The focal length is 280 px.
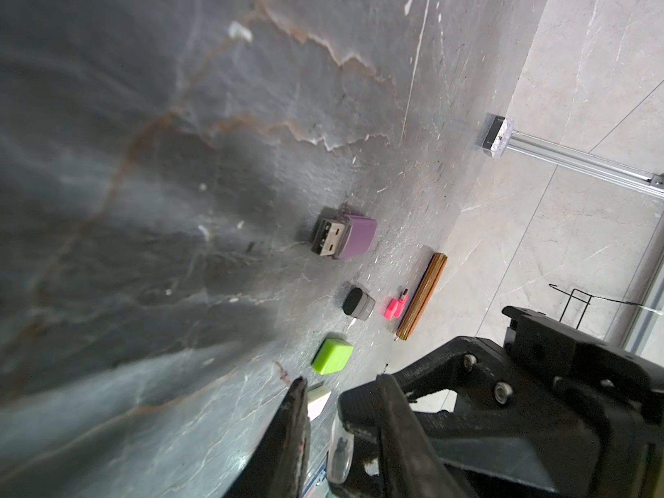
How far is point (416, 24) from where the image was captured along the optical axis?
0.097 meters

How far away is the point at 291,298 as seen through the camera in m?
0.108

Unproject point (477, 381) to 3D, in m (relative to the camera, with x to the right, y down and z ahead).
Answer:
(0.063, 0.053, 0.119)

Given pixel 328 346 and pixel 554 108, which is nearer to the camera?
pixel 328 346

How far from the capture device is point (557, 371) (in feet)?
0.347

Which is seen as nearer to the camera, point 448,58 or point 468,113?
point 448,58

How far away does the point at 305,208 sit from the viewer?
0.292 ft

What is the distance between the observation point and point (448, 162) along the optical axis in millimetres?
271

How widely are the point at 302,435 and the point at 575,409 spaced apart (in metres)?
0.093

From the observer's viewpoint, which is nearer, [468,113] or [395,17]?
[395,17]

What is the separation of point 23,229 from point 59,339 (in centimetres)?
1.9

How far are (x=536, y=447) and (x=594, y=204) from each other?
921mm

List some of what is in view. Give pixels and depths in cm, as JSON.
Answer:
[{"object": "purple drive", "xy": [358, 238], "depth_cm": 12.0}]

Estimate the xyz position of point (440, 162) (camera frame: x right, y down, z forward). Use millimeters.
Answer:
(94, -71, 236)

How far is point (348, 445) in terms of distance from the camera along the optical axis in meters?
0.099

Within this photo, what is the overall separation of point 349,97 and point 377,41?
18 millimetres

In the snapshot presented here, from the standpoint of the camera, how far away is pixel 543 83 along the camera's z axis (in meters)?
0.587

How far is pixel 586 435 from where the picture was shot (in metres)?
0.088
